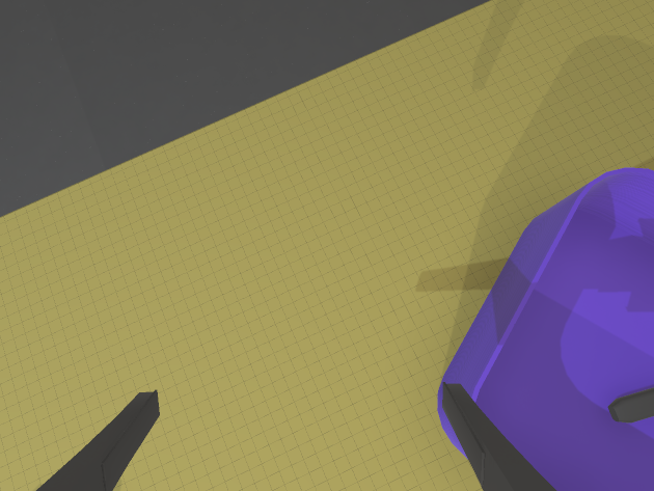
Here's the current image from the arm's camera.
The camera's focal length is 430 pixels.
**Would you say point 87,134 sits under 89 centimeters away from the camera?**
no

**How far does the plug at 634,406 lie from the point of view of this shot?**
24.4 centimeters

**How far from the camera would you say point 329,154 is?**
29.8 centimeters

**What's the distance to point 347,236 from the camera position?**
28.5 centimeters

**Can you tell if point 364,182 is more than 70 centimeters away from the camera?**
no

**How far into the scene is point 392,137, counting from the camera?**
29.9 centimeters

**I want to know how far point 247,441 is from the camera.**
26.1 centimeters

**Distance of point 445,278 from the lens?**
27.7 centimeters

